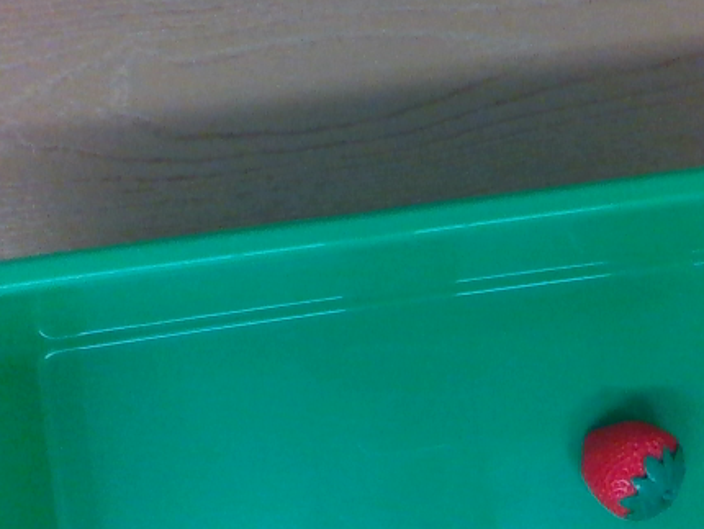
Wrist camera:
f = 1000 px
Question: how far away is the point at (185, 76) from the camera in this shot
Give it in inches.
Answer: I'd estimate 11.1 in.

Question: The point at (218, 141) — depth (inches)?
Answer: Close to 11.1 in.

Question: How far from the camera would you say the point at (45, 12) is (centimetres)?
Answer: Around 28.3 cm.

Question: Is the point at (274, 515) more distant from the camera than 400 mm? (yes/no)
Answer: No

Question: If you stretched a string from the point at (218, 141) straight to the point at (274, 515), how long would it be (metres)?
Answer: Just about 0.104 m.

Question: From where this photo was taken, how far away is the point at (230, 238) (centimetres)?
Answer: Around 18.2 cm.

